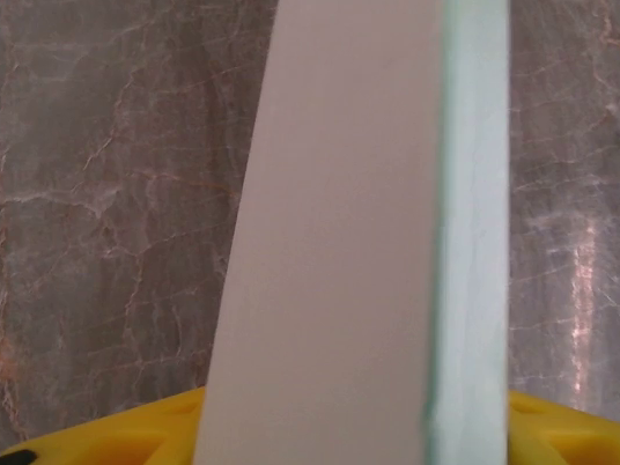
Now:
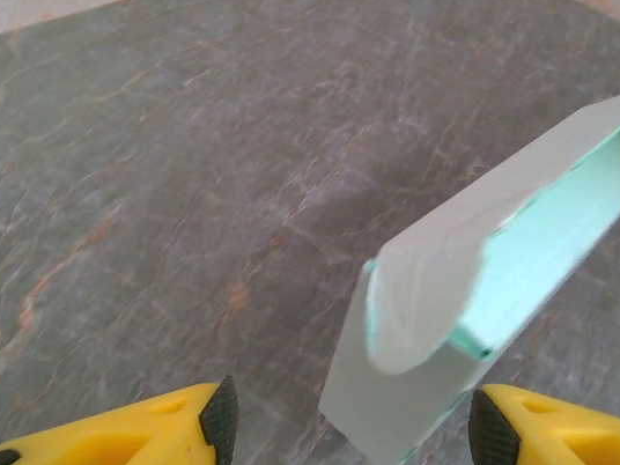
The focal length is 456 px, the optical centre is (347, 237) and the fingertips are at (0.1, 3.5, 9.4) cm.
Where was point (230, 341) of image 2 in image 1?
[39, 423]
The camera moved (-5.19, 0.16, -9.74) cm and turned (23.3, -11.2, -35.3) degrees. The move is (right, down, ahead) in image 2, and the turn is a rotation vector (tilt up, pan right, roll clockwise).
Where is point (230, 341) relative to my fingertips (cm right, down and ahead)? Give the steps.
Match in image 1: (39, 423)
Lens distortion: small
With the camera's turn undone = (39, 423) rotated by (-23.3, 11.2, 35.3) degrees = (8, 413)
Parallax in x = 8 − 230 = -222 px
Pixels from centre = 8 − 347 = -339 px
Depth = (focal length × move right − pixels from centre × move ahead) ÷ parallax = (456 × (-5.19) − (-339) × (-9.74)) ÷ (-222) = (-2366.64 − 3301.86) ÷ (-222) = -5668.5 ÷ (-222) = 25.5 cm
Right of the camera = (x − centre x) × depth ÷ focal length = (230 − 347) × 25.5 ÷ 456 = -6.5 cm
Down from the camera = (y − centre y) × depth ÷ focal length = (341 − 237) × 25.5 ÷ 456 = 5.8 cm
From the fingertips = (right, down, depth) − fingertips = (-6.5, 5.8, 25.5) − (0.1, 3.5, 9.4) = (-6.6, 2.3, 16.1) cm
Between the fingers? no
